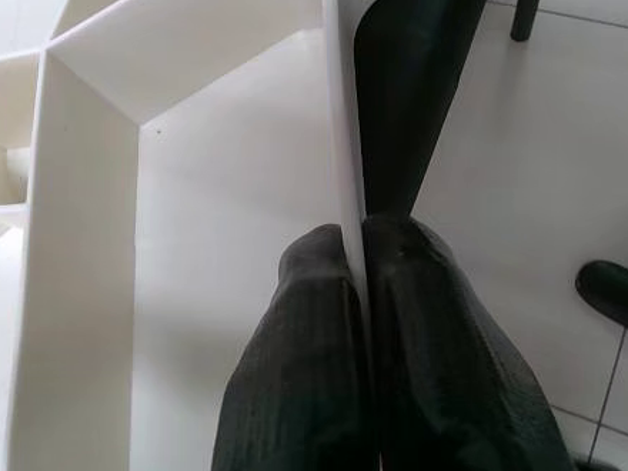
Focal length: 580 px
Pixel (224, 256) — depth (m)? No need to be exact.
about 0.13m

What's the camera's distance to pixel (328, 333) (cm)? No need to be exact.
about 7cm

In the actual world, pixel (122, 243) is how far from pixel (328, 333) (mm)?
about 81mm

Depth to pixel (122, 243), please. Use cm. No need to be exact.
about 13cm

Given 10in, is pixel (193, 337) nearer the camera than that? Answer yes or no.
yes

